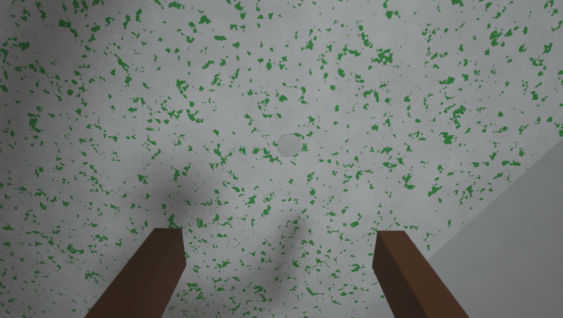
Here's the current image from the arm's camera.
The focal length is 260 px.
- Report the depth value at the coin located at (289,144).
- about 263 mm
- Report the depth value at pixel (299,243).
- about 305 mm
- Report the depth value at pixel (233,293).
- about 332 mm
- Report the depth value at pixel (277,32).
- about 231 mm
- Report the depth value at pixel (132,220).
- about 300 mm
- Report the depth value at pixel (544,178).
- about 1023 mm
